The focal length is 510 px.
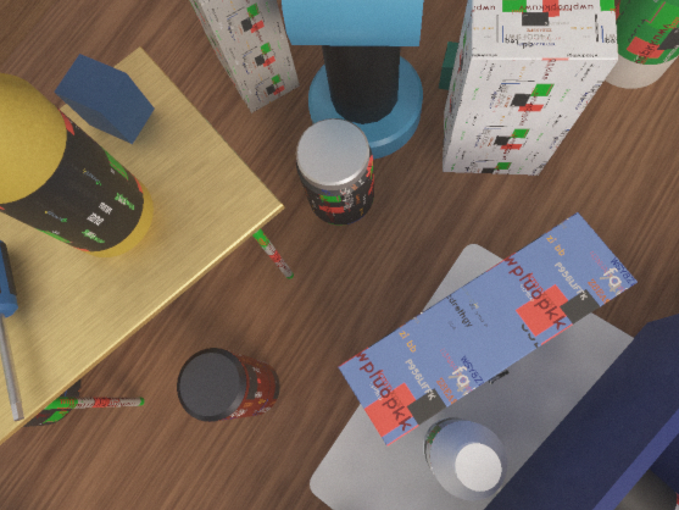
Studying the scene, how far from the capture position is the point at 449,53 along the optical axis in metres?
0.53

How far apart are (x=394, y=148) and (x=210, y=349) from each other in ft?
0.95

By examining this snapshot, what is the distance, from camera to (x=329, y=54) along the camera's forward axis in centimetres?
43.7

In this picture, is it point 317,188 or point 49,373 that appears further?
point 317,188

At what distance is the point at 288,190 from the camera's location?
55.1 centimetres

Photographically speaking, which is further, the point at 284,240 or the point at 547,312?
the point at 284,240

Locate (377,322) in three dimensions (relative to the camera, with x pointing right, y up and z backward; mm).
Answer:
(37, -67, -505)

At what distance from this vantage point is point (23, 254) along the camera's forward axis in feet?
1.13

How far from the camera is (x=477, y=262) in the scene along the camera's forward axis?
510 mm

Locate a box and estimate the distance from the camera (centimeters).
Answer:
[526, 68], 36.8 centimeters

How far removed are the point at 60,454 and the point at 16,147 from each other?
0.39 metres

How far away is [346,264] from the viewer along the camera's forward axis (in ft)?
1.72

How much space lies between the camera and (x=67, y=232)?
0.29 meters

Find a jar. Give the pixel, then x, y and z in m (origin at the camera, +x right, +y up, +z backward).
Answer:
(337, 171), at (-0.002, 0.071, -0.437)

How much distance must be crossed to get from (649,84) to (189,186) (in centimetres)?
49.0

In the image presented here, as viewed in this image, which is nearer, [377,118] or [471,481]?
[471,481]

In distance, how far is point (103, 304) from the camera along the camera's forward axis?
331mm

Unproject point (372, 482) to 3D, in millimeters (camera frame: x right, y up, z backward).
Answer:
(30, -206, -464)

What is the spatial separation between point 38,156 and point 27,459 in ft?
1.32
